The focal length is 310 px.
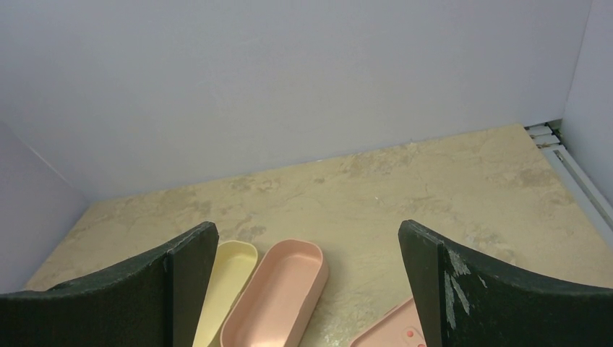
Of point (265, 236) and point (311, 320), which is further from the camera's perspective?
point (265, 236)

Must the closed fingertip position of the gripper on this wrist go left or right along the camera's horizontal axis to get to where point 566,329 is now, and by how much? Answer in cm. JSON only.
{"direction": "right", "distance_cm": 4.7}

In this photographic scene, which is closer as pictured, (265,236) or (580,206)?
(580,206)

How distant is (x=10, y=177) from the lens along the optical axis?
0.75m

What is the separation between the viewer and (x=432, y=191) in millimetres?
547

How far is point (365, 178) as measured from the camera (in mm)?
625

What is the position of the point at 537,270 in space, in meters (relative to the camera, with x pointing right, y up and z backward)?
(0.290, -0.119, -0.400)

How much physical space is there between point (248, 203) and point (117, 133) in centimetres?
36.5

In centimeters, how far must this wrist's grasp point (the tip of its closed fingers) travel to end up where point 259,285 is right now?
37.9

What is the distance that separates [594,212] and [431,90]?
31.3cm

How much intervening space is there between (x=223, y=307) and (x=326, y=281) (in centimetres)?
17.4

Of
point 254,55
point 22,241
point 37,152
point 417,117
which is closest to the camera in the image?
point 254,55

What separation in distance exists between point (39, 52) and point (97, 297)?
31.73 inches

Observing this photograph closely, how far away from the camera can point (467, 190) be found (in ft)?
1.72

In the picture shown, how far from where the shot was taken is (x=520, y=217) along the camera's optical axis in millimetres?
460

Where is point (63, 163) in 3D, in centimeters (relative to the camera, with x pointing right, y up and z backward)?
(-66.0, 4.0, -82.2)

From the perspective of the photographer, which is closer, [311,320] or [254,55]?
[311,320]

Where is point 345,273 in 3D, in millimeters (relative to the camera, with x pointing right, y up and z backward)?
(52, -148, -485)

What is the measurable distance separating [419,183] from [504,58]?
257mm

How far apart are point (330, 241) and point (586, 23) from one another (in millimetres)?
530

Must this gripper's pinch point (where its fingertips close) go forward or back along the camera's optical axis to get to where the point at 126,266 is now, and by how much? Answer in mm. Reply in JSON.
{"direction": "back", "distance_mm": 60}

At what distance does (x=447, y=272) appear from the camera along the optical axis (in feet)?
0.32

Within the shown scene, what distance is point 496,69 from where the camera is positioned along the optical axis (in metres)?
0.55

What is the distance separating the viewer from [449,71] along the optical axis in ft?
1.83

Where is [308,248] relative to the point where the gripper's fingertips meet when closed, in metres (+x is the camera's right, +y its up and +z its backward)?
(-0.005, -0.087, -0.356)

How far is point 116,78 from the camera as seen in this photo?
643 mm

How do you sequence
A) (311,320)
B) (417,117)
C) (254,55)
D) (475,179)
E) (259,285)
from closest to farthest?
1. (311,320)
2. (259,285)
3. (475,179)
4. (254,55)
5. (417,117)
